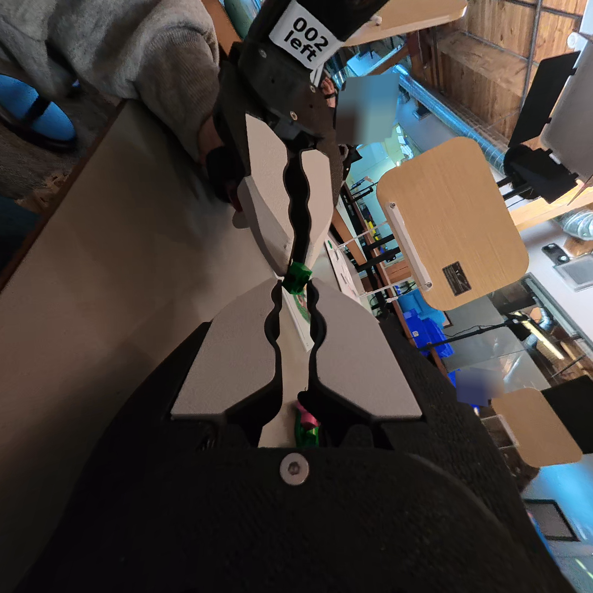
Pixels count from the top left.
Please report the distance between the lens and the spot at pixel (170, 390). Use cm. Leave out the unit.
7.0

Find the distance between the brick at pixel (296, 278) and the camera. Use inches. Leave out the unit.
5.5

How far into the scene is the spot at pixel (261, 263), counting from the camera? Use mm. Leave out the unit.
256

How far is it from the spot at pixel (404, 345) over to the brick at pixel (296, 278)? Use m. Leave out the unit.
0.070

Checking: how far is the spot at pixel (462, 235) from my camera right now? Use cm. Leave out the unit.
54.8

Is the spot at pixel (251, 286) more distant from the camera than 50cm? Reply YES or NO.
NO.

